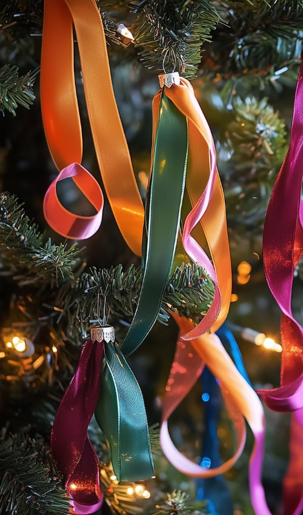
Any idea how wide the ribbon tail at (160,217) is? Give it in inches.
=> 1.0 inches
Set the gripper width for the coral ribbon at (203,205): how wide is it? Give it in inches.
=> 1.0 inches
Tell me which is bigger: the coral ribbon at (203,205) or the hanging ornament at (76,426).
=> The coral ribbon
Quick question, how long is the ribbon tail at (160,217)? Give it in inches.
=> 7.9 inches
